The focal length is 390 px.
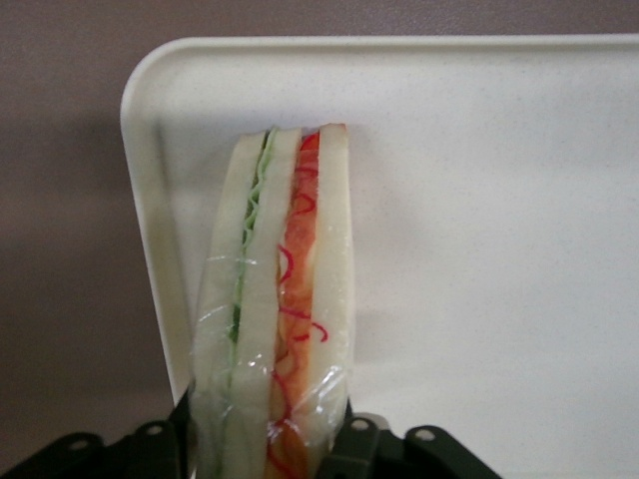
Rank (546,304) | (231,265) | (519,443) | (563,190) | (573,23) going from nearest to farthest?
(231,265), (573,23), (563,190), (546,304), (519,443)

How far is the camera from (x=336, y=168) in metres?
0.15

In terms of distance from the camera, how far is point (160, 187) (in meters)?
0.17

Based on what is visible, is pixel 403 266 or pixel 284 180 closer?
pixel 284 180

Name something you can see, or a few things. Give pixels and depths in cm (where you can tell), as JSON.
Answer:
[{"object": "clear-wrapped sandwich", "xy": [278, 299]}, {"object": "tray", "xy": [498, 200], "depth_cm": 18.0}]

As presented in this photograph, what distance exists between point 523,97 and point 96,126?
0.606 feet

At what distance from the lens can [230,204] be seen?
0.14 m

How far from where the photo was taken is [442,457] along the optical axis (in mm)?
97

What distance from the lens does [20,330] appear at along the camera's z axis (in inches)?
8.09

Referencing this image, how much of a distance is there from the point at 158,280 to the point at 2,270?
0.267ft

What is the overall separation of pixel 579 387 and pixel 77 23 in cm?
30.5

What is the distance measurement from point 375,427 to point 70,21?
189mm

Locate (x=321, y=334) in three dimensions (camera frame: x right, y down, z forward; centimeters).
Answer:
(0.0, 2.6, 11.1)

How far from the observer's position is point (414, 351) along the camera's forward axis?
209mm

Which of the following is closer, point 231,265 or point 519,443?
point 231,265

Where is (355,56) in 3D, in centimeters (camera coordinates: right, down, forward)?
(1.4, -7.7, 15.7)

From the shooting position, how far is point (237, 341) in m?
0.11

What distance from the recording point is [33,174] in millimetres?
176
